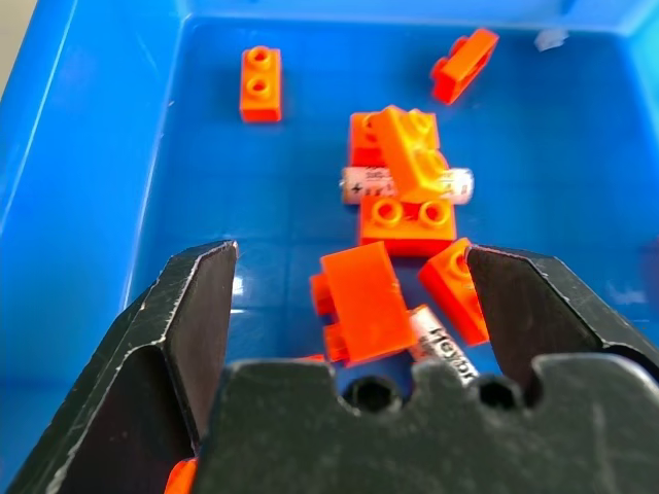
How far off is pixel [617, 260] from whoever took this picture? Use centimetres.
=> 14.9
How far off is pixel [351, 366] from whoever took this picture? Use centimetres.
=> 13.3
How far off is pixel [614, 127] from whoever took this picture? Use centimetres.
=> 17.0
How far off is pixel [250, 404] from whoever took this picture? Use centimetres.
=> 4.9
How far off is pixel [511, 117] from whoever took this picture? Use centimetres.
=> 17.2
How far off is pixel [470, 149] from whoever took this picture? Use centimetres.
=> 16.5
